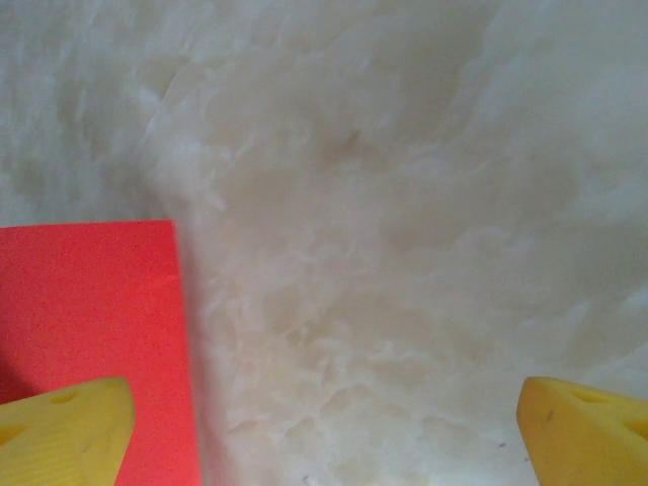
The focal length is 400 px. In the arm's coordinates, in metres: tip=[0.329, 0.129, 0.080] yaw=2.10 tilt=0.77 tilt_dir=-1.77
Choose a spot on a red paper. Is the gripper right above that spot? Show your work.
Red paper: pixel (91, 293)
Going straight down, the gripper lands at: (433, 345)
Offset right in the picture ≈ -0.151 m
Offset up in the picture ≈ 0.017 m
Picture right, in the arm's axes = (cos(yaw), sin(yaw)) = (cos(2.10), sin(2.10)) = (-0.505, 0.863)
Picture up, in the arm's axes = (-sin(yaw), cos(yaw)) = (-0.863, -0.505)
Move = offset right · picture right + offset up · picture up = -0.151 · (-0.505, 0.863) + 0.017 · (-0.863, -0.505) = (0.062, -0.139) m
Goal = tip + move = (0.329, 0.129) + (0.062, -0.139) = (0.391, -0.010) m
Distance to move = √(0.062² + (-0.139)²) = 0.152 m
Lined up (within 0.02 m)? 0.152 ≥ 0.02, so no
